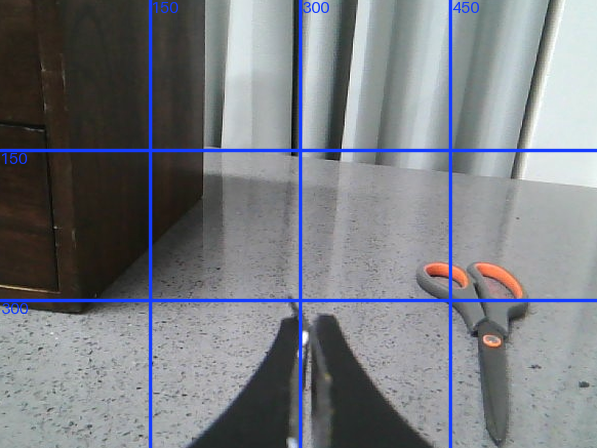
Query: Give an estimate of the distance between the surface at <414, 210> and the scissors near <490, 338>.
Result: 26.8 centimetres.
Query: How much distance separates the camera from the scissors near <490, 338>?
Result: 30.7 centimetres.
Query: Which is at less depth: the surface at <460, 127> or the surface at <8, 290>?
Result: The surface at <8, 290>.
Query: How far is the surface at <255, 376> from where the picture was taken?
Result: 8.7 centimetres.
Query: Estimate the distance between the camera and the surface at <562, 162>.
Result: 70.2 centimetres.
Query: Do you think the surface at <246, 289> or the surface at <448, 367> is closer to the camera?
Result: The surface at <448, 367>.
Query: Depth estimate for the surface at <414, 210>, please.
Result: 56.1 centimetres.
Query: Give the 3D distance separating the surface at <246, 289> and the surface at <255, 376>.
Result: 28.0 centimetres.
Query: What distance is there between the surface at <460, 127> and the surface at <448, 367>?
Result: 50.9 centimetres.
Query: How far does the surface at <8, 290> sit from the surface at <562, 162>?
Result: 68.3 centimetres.
